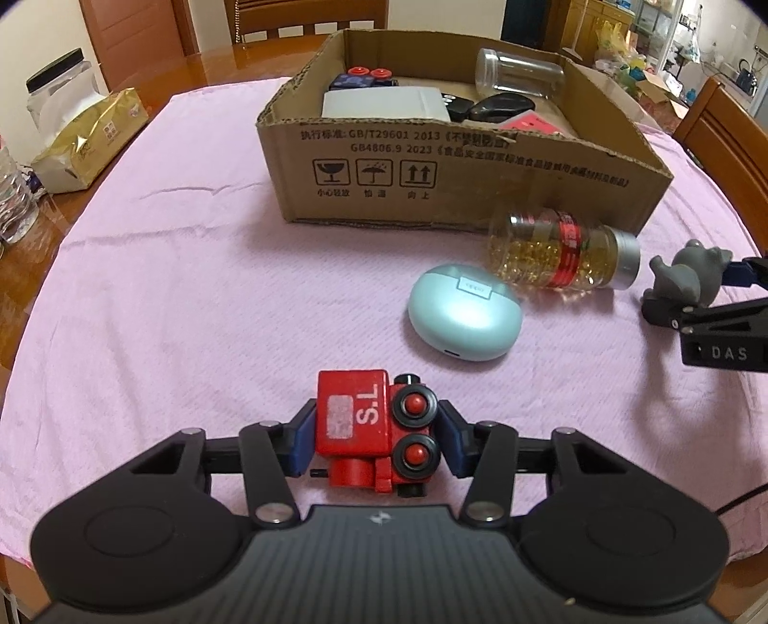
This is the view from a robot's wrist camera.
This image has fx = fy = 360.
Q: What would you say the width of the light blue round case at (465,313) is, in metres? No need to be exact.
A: 0.06 m.
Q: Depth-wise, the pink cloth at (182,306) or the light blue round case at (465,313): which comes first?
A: The light blue round case.
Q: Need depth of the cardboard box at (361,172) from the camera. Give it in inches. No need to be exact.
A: 7 in.
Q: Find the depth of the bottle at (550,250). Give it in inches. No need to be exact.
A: 7 in.
